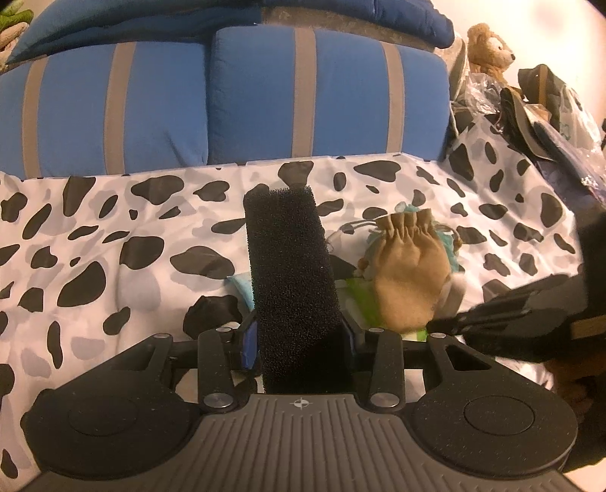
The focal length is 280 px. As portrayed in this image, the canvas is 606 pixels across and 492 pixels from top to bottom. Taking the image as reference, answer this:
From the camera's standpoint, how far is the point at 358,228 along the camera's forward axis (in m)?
0.459

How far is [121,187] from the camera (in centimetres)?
46.0

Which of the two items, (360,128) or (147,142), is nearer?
(147,142)

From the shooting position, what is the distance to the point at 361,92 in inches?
20.70

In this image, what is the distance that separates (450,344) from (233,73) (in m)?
0.568

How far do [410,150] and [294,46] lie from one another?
1.185 feet

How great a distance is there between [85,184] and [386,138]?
2.142 ft

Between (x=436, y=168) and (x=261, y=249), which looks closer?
(x=261, y=249)

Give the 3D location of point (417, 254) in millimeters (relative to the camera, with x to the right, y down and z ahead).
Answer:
(124, 2, 281)

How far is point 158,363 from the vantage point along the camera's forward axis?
0.240 ft

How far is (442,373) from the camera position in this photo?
67 millimetres

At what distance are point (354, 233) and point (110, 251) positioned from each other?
37.9 cm

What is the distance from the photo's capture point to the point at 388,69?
0.518 m

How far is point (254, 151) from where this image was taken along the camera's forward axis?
1.786 ft

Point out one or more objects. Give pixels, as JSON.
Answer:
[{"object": "brown teddy bear", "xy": [489, 45]}]

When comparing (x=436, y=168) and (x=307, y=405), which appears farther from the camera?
(x=436, y=168)

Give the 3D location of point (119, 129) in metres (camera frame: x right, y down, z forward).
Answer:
(-0.348, -0.236, 0.420)

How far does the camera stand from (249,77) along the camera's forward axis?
0.469m
